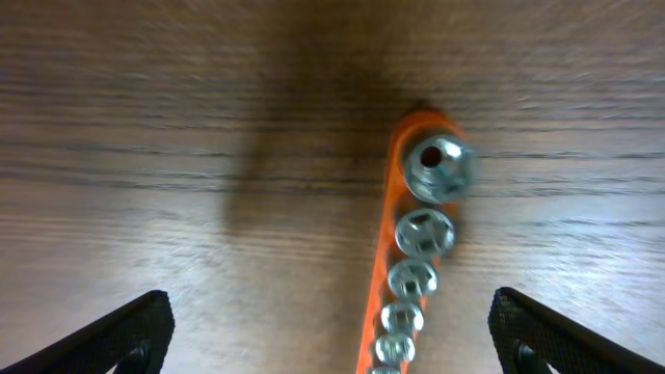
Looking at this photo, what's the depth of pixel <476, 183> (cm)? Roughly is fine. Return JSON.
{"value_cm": 10}
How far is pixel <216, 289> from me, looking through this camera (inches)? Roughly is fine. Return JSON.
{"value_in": 5}
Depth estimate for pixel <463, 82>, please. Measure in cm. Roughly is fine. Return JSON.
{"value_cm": 9}
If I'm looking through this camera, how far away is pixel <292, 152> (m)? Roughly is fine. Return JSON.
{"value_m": 0.10}
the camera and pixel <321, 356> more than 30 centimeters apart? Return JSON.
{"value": false}
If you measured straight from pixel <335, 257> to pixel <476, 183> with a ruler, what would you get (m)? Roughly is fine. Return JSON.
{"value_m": 0.05}
